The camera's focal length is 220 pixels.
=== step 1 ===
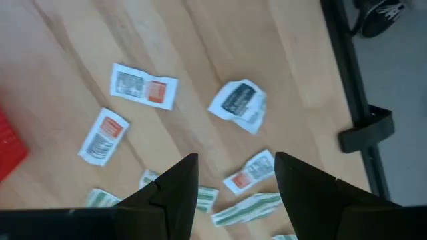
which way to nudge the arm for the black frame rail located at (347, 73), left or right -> Right.
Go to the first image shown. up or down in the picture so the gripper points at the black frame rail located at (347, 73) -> Up.
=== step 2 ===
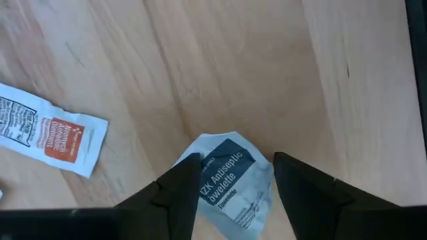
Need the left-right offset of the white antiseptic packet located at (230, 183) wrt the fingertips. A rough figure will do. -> Left 3 millimetres.
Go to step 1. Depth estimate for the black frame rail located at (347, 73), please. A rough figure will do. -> 212 millimetres.
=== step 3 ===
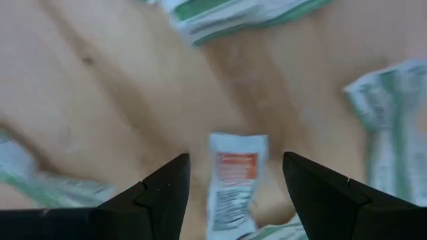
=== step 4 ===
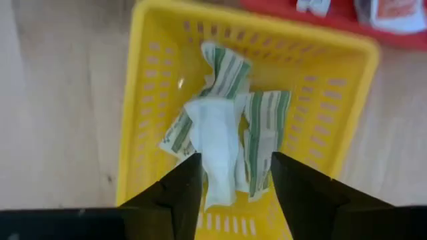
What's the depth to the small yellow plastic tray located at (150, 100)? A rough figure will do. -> 117 millimetres.
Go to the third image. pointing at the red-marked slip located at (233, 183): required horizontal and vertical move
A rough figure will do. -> Left 1 millimetre, then down 13 millimetres.
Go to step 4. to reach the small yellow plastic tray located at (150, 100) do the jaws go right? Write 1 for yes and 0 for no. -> 0
